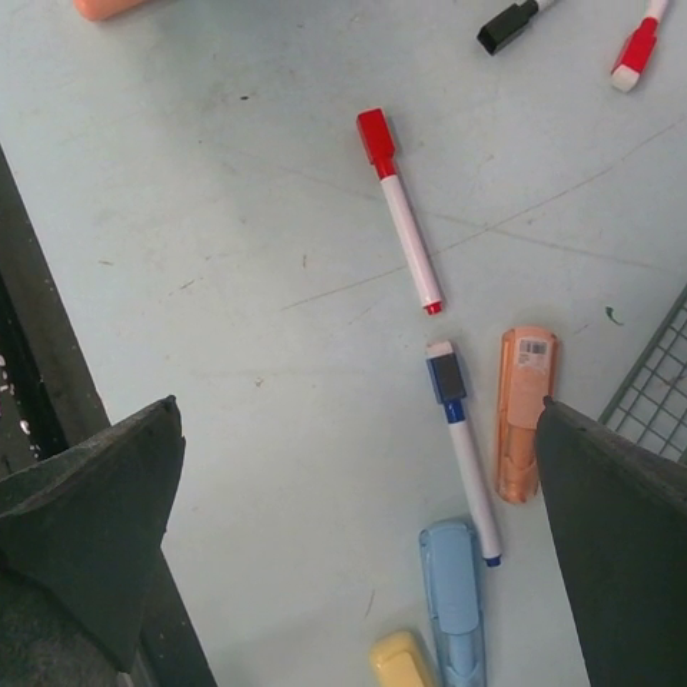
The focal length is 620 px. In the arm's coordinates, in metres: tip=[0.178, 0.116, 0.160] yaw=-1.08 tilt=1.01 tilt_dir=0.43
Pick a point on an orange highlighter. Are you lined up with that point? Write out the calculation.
Orange highlighter: pixel (530, 342)
Where the gripper would land if lowered straight down: (326, 412)
Offset right in the image: about 0.098 m
Offset up in the image: about 0.035 m
Image right, in the arm's axes = (cos(yaw), sin(yaw)) = (cos(-1.08), sin(-1.08)) = (0.471, -0.882)
Image up, in the arm's axes = (-sin(yaw), cos(yaw)) = (0.882, 0.471)
Move = offset right * image right + offset up * image up = 0.098 * (0.471, -0.882) + 0.035 * (0.882, 0.471) = (0.077, -0.070) m
Target = tip + move = (0.178, 0.116) + (0.077, -0.070) = (0.255, 0.046) m
Distance to move = sqrt(0.077^2 + (-0.070)^2) = 0.104 m
Lined up (within 0.02 m)? 0.104 >= 0.02, so no
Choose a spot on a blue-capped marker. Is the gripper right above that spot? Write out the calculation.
Blue-capped marker: pixel (441, 354)
Where the gripper would land if lowered straight down: (326, 412)
Offset right in the image: about 0.055 m
Offset up in the image: about 0.028 m
Image right, in the arm's axes = (cos(yaw), sin(yaw)) = (cos(-1.08), sin(-1.08)) = (0.471, -0.882)
Image up, in the arm's axes = (-sin(yaw), cos(yaw)) = (0.882, 0.471)
Move = offset right * image right + offset up * image up = 0.055 * (0.471, -0.882) + 0.028 * (0.882, 0.471) = (0.051, -0.035) m
Target = tip + move = (0.178, 0.116) + (0.051, -0.035) = (0.229, 0.081) m
Distance to move = sqrt(0.051^2 + (-0.035)^2) = 0.062 m
Lined up (within 0.02 m)? 0.062 >= 0.02, so no
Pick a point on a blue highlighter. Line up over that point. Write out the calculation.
Blue highlighter: pixel (445, 540)
Where the gripper would land if lowered straight down: (326, 412)
Offset right in the image: about 0.057 m
Offset up in the image: about -0.059 m
Image right, in the arm's axes = (cos(yaw), sin(yaw)) = (cos(-1.08), sin(-1.08)) = (0.471, -0.882)
Image up, in the arm's axes = (-sin(yaw), cos(yaw)) = (0.882, 0.471)
Move = offset right * image right + offset up * image up = 0.057 * (0.471, -0.882) + (-0.059) * (0.882, 0.471) = (-0.025, -0.078) m
Target = tip + move = (0.178, 0.116) + (-0.025, -0.078) = (0.153, 0.038) m
Distance to move = sqrt((-0.025)^2 + (-0.078)^2) = 0.082 m
Lined up before the move (within 0.02 m)? 0.082 >= 0.02, so no
